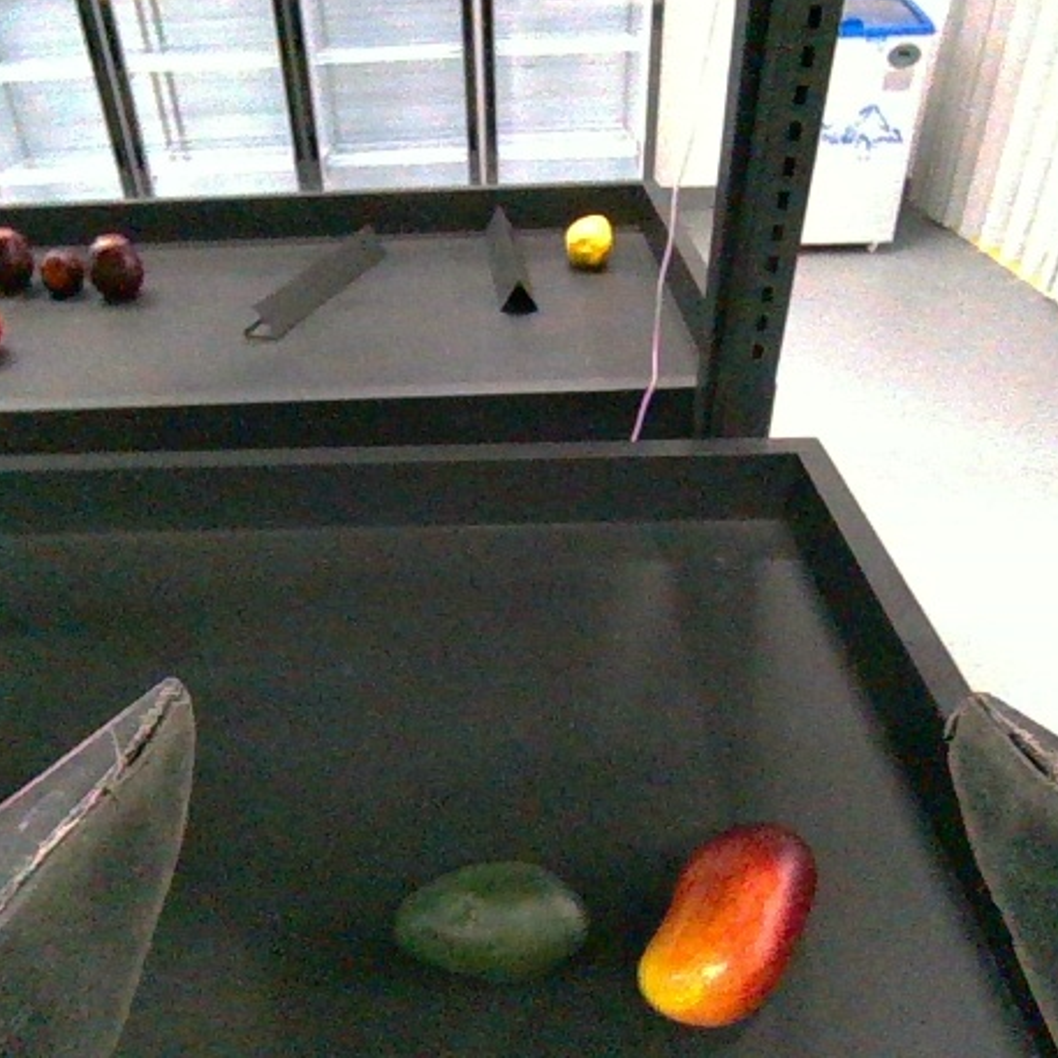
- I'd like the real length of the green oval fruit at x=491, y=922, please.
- Looks like 102 millimetres.
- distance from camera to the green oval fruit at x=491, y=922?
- Approximately 465 millimetres.
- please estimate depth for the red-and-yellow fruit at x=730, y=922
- It's about 453 millimetres away.
